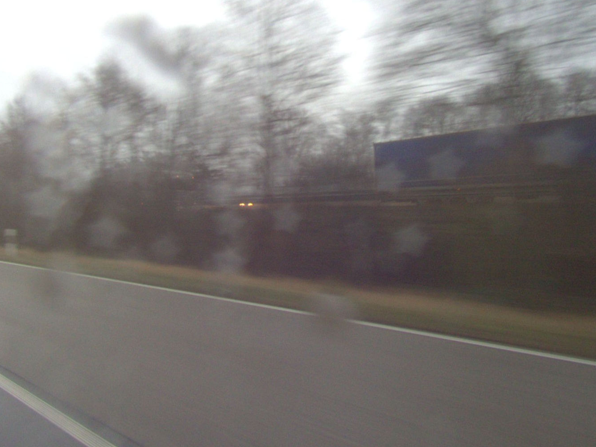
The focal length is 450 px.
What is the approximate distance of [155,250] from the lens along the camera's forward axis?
51.7ft

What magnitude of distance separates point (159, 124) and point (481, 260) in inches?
670

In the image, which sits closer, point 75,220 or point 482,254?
point 482,254

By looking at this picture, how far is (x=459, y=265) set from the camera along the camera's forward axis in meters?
11.1

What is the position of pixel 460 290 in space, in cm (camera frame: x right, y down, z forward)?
(341, 137, 986)

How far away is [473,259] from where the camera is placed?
10.3 metres

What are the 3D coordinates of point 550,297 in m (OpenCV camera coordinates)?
(4.84, 1.38, 9.17)

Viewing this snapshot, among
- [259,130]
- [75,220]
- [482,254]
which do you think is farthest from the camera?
[75,220]

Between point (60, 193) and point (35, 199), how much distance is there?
288cm

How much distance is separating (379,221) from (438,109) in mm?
3088

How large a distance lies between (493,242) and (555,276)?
1.45 metres

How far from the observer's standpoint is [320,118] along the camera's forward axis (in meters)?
15.5

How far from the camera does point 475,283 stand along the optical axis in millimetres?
9900

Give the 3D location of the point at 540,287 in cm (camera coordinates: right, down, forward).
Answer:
(465, 120, 916)

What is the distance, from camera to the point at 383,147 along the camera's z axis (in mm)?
27433

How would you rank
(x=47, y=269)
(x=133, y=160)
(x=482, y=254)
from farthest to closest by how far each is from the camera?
(x=133, y=160) > (x=47, y=269) > (x=482, y=254)

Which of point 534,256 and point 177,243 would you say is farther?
point 177,243

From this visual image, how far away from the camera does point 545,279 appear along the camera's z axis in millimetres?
9444

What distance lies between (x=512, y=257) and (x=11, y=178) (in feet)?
80.9

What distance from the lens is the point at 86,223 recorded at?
59.8ft

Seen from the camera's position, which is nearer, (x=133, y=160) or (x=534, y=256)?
(x=534, y=256)

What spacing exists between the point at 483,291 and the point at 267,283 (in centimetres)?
869

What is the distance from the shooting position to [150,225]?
15.7m
